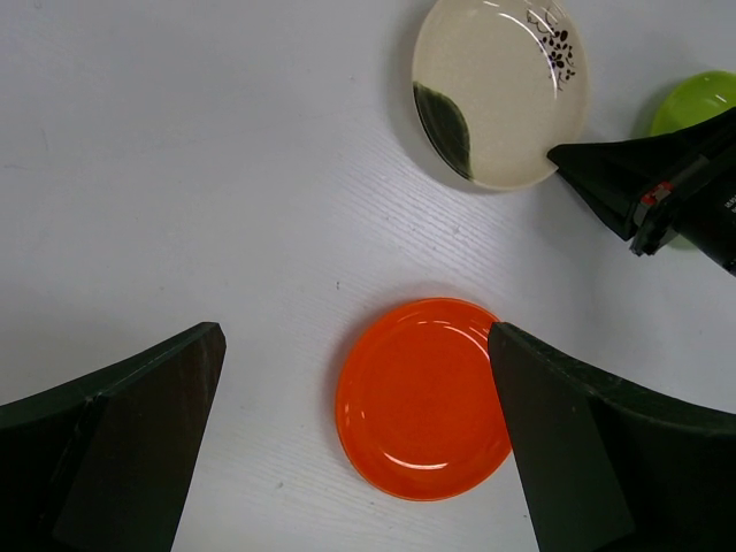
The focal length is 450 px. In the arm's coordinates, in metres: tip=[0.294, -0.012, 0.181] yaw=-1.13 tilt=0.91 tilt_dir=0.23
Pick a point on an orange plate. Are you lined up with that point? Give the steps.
Orange plate: pixel (418, 408)
Going straight down, the gripper lands at: (302, 304)
Error right in the picture ≈ 0.084 m
Error up in the picture ≈ -0.078 m
Picture right, in the arm's axes = (cos(yaw), sin(yaw)) = (cos(-1.13), sin(-1.13)) = (0.427, -0.904)
Picture up, in the arm's axes = (-sin(yaw), cos(yaw)) = (0.904, 0.427)
Move = error right · picture right + error up · picture up = 0.084 · (0.427, -0.904) + (-0.078) · (0.904, 0.427) = (-0.035, -0.109) m
Goal = tip + move = (0.294, -0.012) + (-0.035, -0.109) = (0.259, -0.121) m
Length of the move = √((-0.035)² + (-0.109)²) = 0.114 m
Lined up (within 0.02 m)? 0.114 ≥ 0.02, so no
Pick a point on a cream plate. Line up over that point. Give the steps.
Cream plate: pixel (499, 75)
Going straight down, the gripper lands at: (302, 304)
Error right in the picture ≈ 0.148 m
Error up in the picture ≈ 0.171 m
Picture right, in the arm's axes = (cos(yaw), sin(yaw)) = (cos(-1.13), sin(-1.13)) = (0.427, -0.904)
Picture up, in the arm's axes = (-sin(yaw), cos(yaw)) = (0.904, 0.427)
Move = error right · picture right + error up · picture up = 0.148 · (0.427, -0.904) + 0.171 · (0.904, 0.427) = (0.218, -0.061) m
Goal = tip + move = (0.294, -0.012) + (0.218, -0.061) = (0.512, -0.073) m
Length of the move = √(0.218² + (-0.061)²) = 0.226 m
Lined up before moving (within 0.02 m)? 0.226 ≥ 0.02, so no
